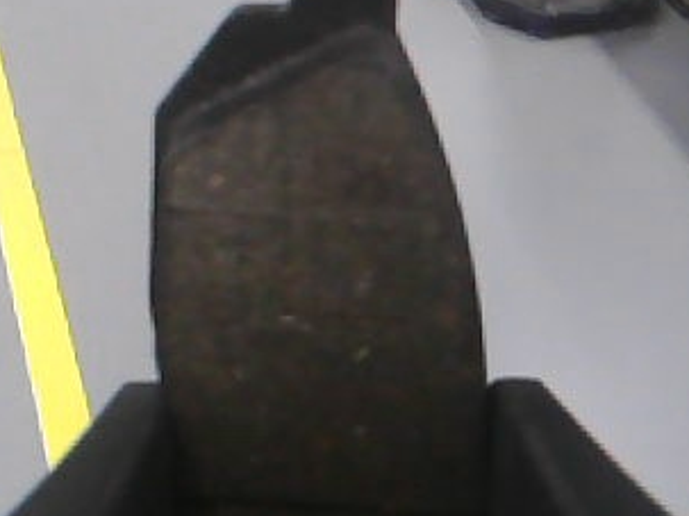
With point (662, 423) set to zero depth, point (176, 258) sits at -1.29 m.
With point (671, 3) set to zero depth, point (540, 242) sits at -0.49 m.
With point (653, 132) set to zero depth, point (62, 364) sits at -0.49 m.
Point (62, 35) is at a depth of 1.73 m.
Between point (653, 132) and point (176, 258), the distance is 1.78 m.
